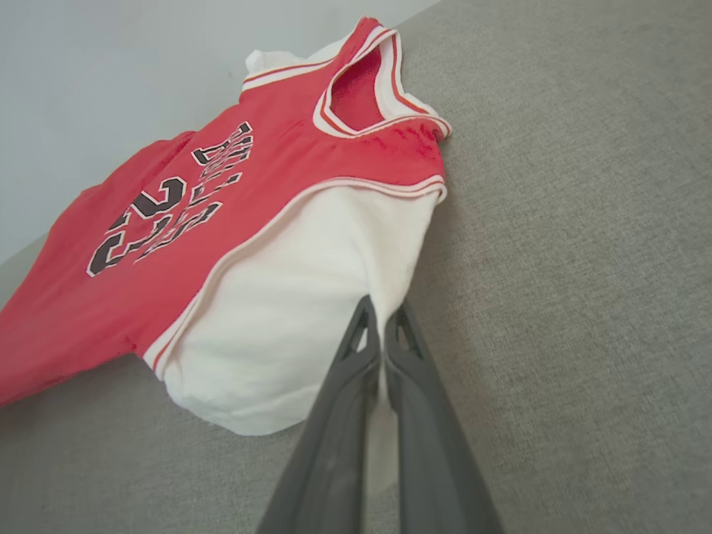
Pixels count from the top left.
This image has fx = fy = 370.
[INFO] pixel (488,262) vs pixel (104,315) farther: Pixel (104,315)
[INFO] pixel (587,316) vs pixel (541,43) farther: Pixel (541,43)
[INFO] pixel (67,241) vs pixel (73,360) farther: Pixel (67,241)
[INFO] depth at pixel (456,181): 19.6 centimeters
